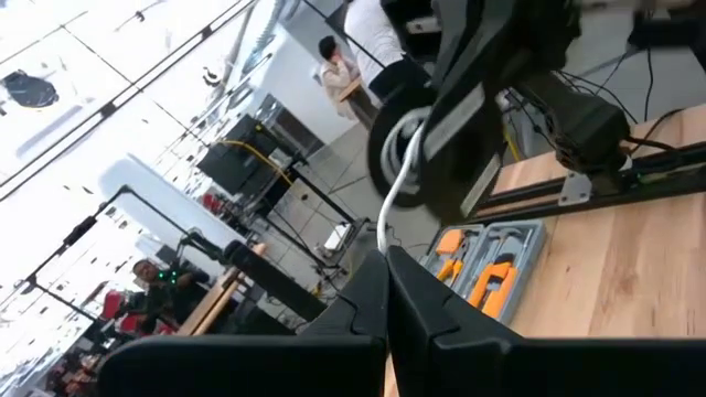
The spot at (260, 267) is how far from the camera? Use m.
The estimated depth of the spot at (260, 267) from the camera is 1.98 m.

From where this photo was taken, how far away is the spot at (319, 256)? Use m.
The distance between the lens and the spot at (319, 256) is 3.32 m.

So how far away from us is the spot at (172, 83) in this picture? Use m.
Seen from the camera, the spot at (172, 83) lies at a depth of 3.56 m.

